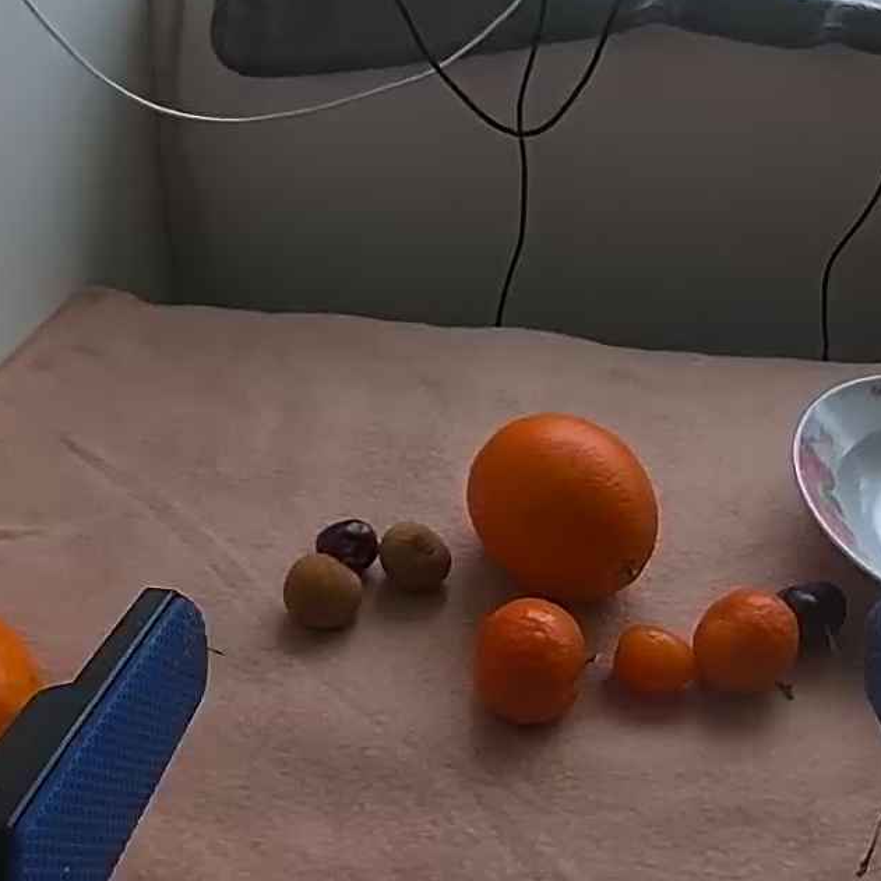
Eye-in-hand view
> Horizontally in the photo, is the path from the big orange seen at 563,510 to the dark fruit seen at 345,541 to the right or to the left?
left
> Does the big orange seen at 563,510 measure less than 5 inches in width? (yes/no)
Yes
